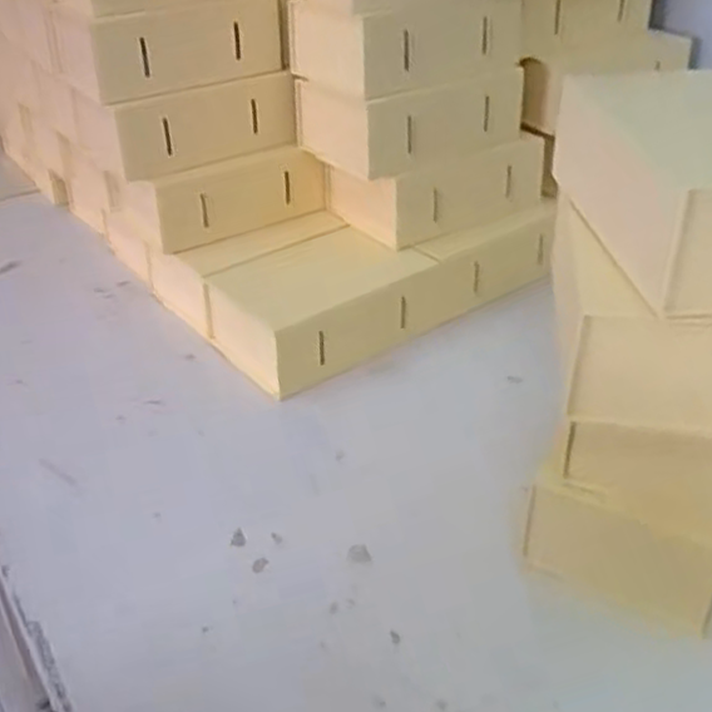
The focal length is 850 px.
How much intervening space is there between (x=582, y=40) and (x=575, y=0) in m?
0.038

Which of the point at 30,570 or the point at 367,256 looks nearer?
the point at 30,570

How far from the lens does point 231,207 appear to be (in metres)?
0.700

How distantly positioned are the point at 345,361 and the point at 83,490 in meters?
0.213

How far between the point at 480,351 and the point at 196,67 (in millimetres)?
320

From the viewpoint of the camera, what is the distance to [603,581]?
1.567 feet

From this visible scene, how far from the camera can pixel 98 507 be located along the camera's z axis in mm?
530

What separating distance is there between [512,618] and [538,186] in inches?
16.33

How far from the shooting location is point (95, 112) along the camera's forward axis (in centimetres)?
63.0

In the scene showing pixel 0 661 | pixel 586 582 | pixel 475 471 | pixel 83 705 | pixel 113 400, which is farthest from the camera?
pixel 0 661

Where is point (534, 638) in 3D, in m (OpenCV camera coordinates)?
(0.091, 0.145, 0.452)

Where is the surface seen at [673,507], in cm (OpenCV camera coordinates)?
(15.8, 7.5, 43.8)

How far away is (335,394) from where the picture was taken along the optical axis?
0.634m

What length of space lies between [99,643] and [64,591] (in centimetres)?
4.4

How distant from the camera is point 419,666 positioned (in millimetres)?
440

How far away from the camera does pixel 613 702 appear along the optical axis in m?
0.425

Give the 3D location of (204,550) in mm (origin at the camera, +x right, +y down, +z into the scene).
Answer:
(-89, 114, 503)

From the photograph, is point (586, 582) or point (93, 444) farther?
point (93, 444)

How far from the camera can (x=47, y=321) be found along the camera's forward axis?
0.718 metres

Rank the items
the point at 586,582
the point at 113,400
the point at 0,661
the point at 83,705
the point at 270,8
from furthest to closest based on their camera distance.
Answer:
the point at 0,661, the point at 270,8, the point at 113,400, the point at 586,582, the point at 83,705

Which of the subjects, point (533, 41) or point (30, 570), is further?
point (533, 41)

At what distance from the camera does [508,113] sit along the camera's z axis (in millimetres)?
715

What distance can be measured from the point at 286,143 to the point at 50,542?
0.382 meters
